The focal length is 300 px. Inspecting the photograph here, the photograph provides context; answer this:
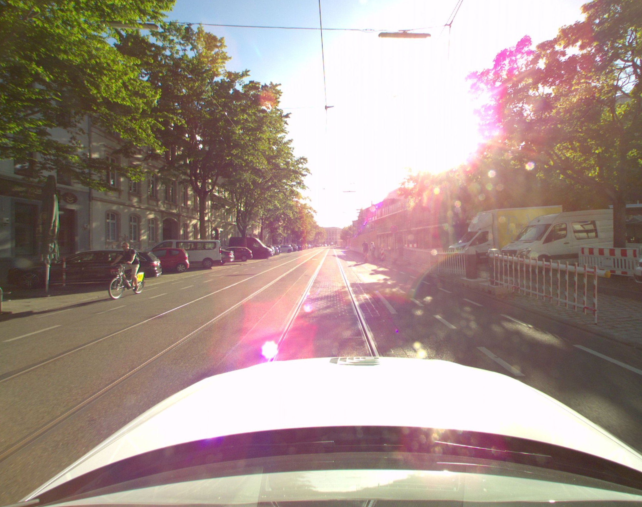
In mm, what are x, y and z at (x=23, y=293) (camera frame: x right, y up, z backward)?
(-10300, -1346, -11761)

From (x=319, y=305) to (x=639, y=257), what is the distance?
28.6 feet

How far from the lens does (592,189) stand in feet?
39.8

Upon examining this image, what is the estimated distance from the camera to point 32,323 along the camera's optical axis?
7307mm

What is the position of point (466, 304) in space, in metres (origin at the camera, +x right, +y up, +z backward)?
(3.71, -1.28, -7.41)

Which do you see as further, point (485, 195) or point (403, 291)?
point (485, 195)

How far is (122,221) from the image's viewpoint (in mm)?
22497

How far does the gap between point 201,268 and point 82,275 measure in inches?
355

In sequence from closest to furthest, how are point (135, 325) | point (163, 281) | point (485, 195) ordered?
point (135, 325) < point (163, 281) < point (485, 195)

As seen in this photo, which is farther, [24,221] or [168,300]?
[24,221]

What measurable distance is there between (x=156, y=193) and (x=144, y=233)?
365cm

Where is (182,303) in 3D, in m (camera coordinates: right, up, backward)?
(-3.65, -1.30, -8.58)

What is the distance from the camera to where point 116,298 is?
33.8 ft

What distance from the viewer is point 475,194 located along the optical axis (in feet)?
76.6

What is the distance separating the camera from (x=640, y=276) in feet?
24.0

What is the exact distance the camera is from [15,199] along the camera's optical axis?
50.3 ft

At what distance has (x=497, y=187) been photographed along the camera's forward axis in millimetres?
21712

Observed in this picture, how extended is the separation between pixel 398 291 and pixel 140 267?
349 inches

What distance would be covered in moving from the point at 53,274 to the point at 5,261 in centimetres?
442

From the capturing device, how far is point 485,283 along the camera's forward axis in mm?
9210

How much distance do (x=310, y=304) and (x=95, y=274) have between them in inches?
401

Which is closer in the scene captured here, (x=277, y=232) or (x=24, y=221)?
(x=24, y=221)

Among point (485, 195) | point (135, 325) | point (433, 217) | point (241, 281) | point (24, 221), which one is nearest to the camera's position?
point (135, 325)
